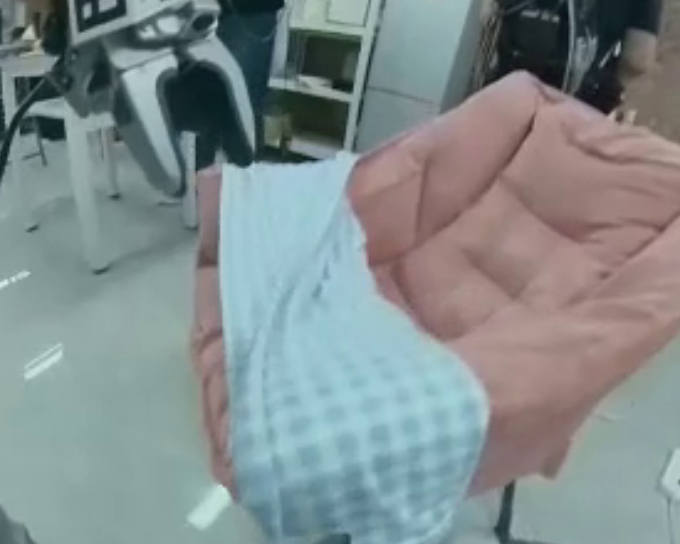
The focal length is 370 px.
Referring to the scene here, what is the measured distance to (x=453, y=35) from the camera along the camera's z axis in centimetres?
203.8

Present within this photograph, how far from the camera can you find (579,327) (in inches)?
12.60

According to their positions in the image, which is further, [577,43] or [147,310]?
[147,310]

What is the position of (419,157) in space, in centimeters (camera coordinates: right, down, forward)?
(15.0, -23.3, 74.1)

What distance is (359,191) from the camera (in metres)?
0.71

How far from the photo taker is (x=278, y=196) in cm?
65.4

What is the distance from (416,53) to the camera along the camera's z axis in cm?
218.2

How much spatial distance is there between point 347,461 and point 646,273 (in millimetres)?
379

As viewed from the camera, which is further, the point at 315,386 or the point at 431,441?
the point at 315,386

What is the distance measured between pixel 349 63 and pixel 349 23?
357mm

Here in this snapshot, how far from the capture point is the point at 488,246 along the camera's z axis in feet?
2.20

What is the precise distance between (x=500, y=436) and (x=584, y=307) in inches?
7.38

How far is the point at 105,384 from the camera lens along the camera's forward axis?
0.99 meters

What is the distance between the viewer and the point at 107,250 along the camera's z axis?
5.279 ft

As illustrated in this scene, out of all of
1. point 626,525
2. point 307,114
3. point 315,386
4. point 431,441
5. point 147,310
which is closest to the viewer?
point 431,441

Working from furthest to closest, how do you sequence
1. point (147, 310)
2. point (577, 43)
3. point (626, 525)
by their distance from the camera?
point (147, 310) > point (577, 43) > point (626, 525)

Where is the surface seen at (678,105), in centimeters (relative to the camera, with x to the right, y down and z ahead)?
(215.3, -127.4, 184.7)

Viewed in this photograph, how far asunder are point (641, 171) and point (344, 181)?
1.650 ft

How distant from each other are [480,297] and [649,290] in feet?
1.07

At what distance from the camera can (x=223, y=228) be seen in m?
0.54

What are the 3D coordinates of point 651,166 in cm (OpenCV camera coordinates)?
(46.7, -19.1, 46.1)

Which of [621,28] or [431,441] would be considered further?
[621,28]

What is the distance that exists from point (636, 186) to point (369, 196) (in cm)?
46.4
